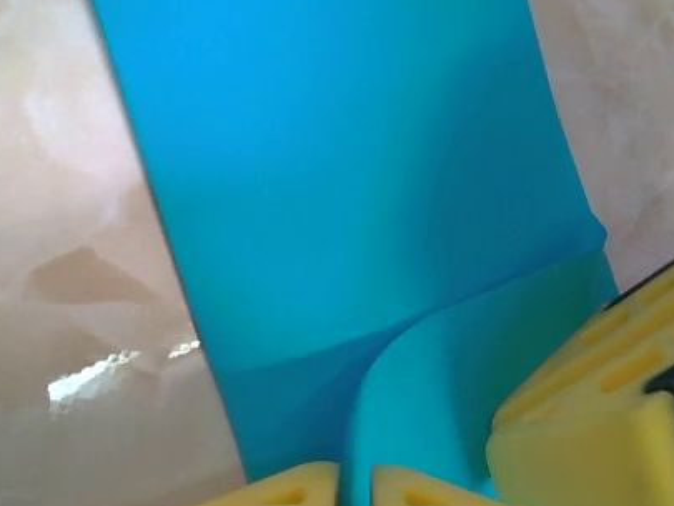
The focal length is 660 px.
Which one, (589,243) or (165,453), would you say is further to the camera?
(589,243)

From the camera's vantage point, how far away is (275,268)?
0.102 m

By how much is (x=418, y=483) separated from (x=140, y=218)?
0.171 feet

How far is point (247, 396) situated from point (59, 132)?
0.045 metres

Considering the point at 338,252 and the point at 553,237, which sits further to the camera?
the point at 553,237

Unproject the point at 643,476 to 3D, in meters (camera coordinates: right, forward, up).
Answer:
(0.035, 0.074, -0.026)

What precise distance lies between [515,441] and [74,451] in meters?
0.064

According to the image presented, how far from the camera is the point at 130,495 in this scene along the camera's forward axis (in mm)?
85

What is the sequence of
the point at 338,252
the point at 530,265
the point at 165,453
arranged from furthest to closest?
the point at 530,265 > the point at 338,252 > the point at 165,453

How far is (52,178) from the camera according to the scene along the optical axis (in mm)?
88

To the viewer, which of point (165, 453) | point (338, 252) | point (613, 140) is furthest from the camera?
point (613, 140)

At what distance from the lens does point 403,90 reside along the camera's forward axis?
4.86 inches

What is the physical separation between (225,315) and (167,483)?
0.96 inches

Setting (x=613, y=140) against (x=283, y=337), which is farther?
(x=613, y=140)

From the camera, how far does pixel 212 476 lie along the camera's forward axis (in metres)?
0.091

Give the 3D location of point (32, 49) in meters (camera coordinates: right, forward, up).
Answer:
(-0.041, 0.090, 0.028)

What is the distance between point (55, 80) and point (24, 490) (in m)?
0.054

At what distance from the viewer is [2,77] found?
87 mm

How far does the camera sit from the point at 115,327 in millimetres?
88

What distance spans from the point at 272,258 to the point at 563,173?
0.244 feet

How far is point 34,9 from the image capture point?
0.091 metres

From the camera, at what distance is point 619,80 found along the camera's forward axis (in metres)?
0.163

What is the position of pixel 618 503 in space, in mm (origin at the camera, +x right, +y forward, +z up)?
(35, 80, -31)
